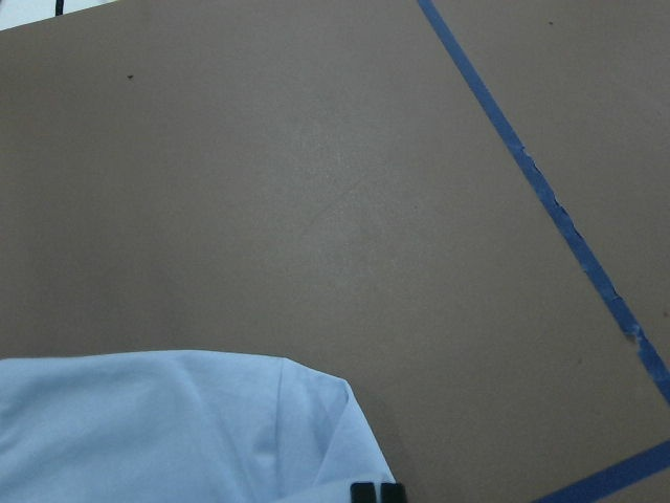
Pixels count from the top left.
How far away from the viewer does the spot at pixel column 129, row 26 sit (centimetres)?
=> Its depth is about 34.7 centimetres.
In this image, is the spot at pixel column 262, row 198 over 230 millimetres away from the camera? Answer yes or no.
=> yes
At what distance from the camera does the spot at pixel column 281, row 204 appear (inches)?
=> I'd estimate 11.2 inches.
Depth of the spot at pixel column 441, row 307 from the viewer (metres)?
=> Close to 0.257 metres.
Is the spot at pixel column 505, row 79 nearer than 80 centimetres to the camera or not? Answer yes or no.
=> yes
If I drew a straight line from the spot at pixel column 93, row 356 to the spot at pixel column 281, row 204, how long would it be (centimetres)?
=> I get 12.8 centimetres.
